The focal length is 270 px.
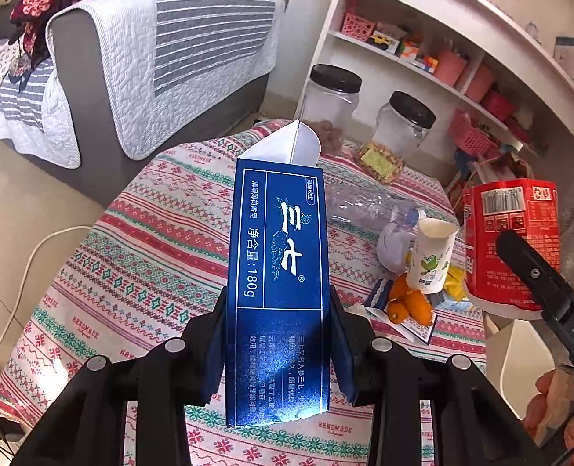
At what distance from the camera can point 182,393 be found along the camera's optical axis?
6.4cm

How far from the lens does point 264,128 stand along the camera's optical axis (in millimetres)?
485

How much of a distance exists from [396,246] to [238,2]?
62.6 centimetres

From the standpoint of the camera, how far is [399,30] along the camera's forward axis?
2.144 feet

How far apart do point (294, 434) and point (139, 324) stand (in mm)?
193

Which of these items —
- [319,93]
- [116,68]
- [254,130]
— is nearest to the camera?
[116,68]

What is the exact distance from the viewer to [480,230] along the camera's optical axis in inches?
5.71

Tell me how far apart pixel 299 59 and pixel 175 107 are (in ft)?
2.227

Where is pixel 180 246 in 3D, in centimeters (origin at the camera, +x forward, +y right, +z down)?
(31.4, -13.0, 1.7)

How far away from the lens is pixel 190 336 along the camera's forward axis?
83mm

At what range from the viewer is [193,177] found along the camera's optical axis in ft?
1.263

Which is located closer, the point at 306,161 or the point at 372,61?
the point at 306,161

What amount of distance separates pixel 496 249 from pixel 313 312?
0.119 m

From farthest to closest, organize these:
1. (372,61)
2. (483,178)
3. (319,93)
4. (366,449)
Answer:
(372,61), (483,178), (319,93), (366,449)

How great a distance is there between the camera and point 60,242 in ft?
1.650

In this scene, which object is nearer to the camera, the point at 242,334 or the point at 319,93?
the point at 242,334

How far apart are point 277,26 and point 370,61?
407 mm

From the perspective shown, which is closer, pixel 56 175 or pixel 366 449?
pixel 366 449

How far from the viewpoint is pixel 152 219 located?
0.322 meters

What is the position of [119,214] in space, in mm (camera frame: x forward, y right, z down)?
(312, -223, -24)

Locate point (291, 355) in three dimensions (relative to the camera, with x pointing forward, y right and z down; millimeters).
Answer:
(98, 2, 48)

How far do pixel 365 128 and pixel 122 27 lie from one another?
104.8 cm

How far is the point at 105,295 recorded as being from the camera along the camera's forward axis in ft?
0.796
